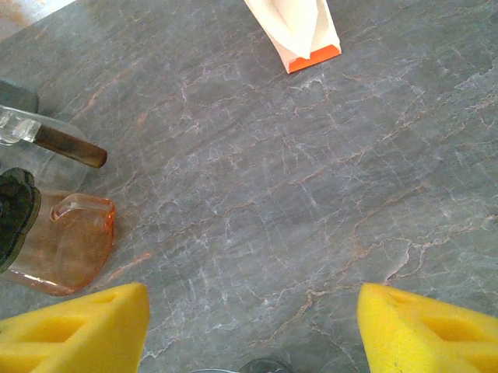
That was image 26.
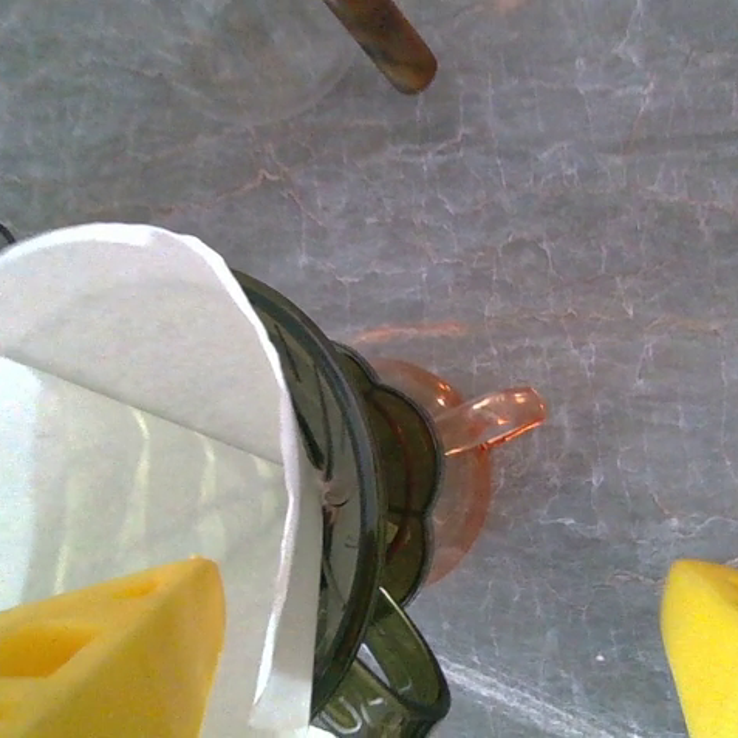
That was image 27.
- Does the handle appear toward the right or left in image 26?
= left
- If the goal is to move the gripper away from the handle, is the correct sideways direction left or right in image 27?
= left
